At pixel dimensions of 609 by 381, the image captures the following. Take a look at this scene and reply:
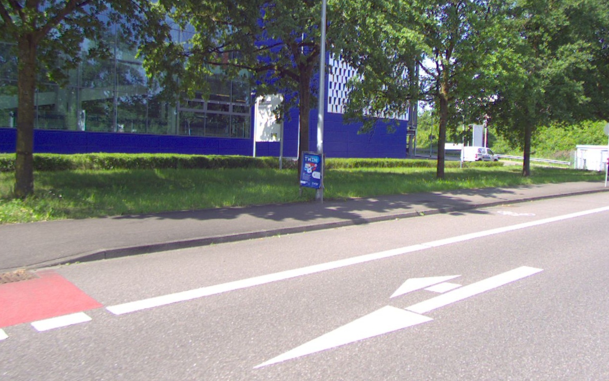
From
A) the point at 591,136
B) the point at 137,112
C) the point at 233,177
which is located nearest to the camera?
the point at 233,177

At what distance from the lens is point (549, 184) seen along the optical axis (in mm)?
23056

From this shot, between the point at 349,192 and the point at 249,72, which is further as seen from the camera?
the point at 249,72

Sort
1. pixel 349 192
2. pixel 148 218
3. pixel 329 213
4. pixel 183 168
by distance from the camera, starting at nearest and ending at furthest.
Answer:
pixel 148 218
pixel 329 213
pixel 349 192
pixel 183 168

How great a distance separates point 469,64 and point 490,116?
11029 millimetres

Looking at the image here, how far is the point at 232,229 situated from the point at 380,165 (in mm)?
25895

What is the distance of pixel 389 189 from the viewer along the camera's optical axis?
642 inches

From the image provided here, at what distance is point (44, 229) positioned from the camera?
7689 mm

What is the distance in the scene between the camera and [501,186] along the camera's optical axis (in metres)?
20.8

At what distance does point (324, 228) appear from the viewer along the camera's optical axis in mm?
9862

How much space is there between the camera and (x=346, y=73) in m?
52.0

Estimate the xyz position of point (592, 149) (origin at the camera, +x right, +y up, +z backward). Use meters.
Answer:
(30.71, 4.41, -55.68)

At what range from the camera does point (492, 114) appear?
1377 inches

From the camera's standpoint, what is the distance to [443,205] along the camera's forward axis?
13.5m

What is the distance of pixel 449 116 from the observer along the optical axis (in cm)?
2948

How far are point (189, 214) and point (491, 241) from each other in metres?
5.66

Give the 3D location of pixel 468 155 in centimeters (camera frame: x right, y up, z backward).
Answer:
(1568, 330, -4882)

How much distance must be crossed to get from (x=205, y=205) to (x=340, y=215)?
3.02 meters

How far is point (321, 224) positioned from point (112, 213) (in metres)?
4.16

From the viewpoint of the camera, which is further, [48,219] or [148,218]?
[148,218]

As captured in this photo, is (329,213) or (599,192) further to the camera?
(599,192)

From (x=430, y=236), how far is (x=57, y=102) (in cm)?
5268

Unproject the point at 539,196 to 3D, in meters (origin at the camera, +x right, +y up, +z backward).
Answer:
(8.07, -0.15, -17.90)
